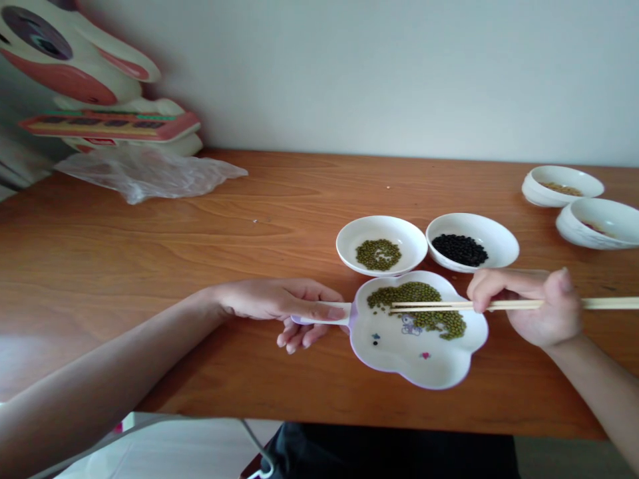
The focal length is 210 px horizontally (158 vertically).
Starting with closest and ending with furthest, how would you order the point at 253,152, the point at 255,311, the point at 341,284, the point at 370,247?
the point at 255,311
the point at 341,284
the point at 370,247
the point at 253,152

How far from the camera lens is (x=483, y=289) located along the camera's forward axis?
0.499 feet

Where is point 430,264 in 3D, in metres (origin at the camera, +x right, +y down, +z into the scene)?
(0.162, 0.048, 0.277)

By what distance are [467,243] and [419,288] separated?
0.404 ft

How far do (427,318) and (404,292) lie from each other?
0.05 m

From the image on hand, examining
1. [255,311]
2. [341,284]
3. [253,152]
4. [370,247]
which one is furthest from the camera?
[253,152]

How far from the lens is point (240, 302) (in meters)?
0.22

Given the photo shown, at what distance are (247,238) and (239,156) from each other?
1.076 ft

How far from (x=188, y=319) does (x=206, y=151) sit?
57.2 cm

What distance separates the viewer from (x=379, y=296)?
0.835 feet

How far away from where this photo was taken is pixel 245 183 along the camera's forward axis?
0.47 metres

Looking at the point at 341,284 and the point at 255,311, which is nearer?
the point at 255,311

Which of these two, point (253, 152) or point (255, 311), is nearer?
point (255, 311)

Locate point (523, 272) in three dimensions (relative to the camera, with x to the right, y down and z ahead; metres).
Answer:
(0.169, 0.037, 0.140)

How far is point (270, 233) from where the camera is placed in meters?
0.37

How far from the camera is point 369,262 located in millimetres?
288

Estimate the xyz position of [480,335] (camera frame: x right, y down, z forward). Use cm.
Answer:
(16.7, 13.4, 18.5)

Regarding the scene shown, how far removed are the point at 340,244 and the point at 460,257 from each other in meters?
0.17

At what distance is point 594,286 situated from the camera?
0.698 feet

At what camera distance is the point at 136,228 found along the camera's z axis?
1.386 feet

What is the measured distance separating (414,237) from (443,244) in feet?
0.20

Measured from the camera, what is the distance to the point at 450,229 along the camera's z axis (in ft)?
0.95
